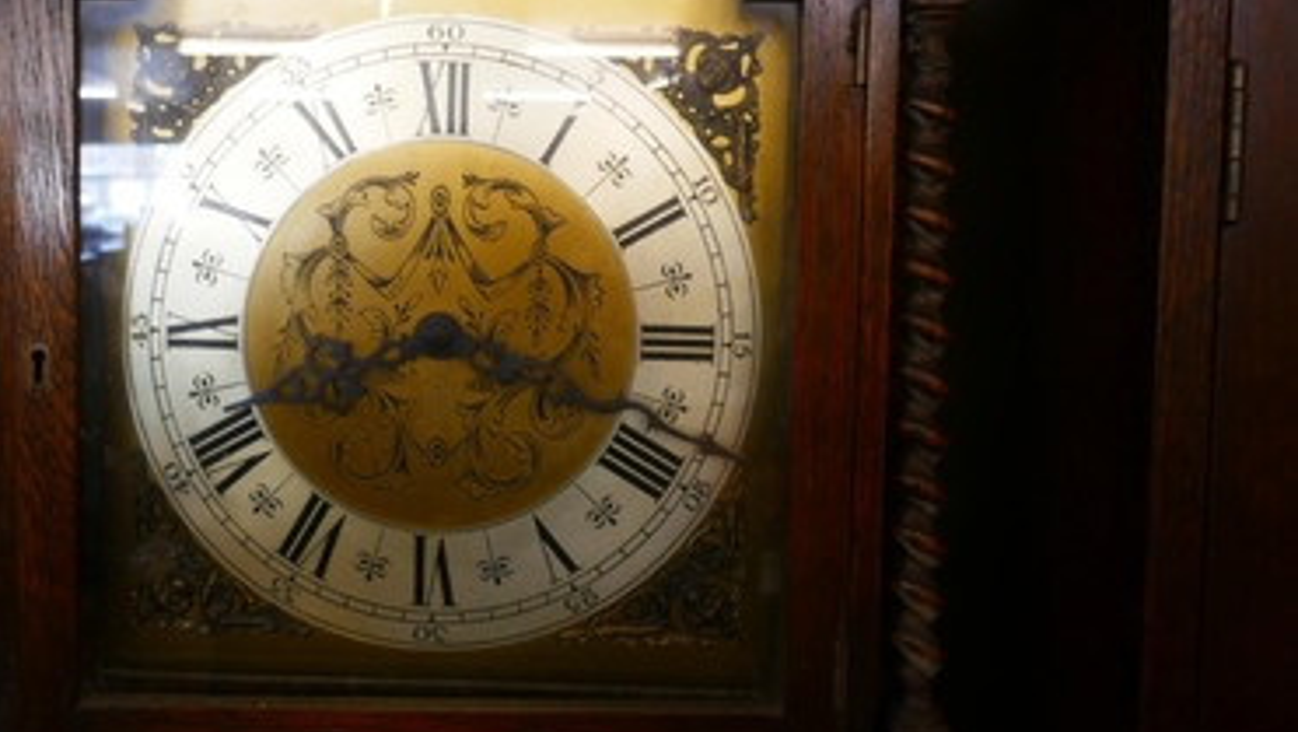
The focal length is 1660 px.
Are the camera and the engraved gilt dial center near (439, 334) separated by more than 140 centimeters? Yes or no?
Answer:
No.
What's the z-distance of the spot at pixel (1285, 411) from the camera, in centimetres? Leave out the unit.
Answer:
66.4
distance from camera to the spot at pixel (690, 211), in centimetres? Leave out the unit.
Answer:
64.8
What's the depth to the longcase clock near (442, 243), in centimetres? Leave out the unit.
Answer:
65.0
